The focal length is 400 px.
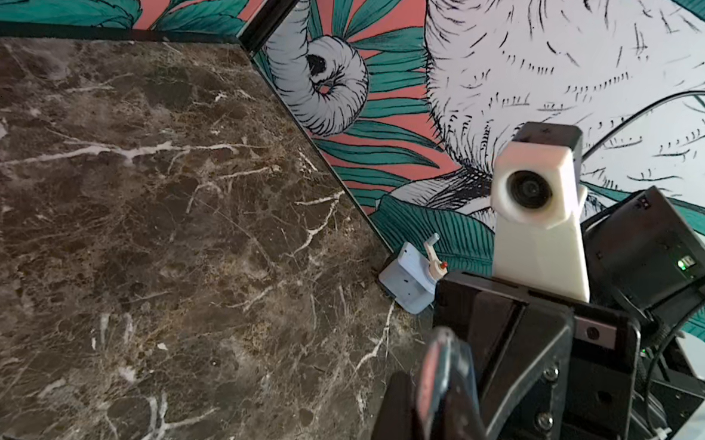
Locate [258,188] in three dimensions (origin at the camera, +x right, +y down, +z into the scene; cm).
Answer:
(-11.9, -4.4, 56.9)

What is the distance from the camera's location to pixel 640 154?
20.56 inches

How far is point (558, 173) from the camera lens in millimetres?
158

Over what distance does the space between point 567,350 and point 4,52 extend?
1.767 ft

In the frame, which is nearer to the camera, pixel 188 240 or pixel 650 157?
pixel 188 240

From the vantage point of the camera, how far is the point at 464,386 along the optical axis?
0.09 m

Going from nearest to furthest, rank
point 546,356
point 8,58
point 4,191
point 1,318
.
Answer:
point 546,356 → point 1,318 → point 4,191 → point 8,58

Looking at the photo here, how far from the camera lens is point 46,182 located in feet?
1.33

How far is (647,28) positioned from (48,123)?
2.312ft

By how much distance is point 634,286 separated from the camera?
22.1 cm

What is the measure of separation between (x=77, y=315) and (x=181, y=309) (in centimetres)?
7.8

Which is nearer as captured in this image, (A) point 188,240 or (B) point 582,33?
(A) point 188,240

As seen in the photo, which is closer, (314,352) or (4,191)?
(4,191)

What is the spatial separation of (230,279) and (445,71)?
42.4 centimetres

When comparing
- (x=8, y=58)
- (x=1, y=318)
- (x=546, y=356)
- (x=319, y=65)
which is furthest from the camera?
(x=319, y=65)

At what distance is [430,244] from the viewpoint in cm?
62.7

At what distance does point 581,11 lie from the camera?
498 millimetres

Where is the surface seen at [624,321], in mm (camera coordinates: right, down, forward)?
(130, 46, 180)

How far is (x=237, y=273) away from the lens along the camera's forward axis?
486mm

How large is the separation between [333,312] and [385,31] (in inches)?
16.75

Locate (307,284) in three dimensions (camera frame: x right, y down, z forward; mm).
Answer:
(-51, 72, 544)

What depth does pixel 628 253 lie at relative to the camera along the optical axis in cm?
22.2

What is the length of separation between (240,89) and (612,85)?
55.9 cm
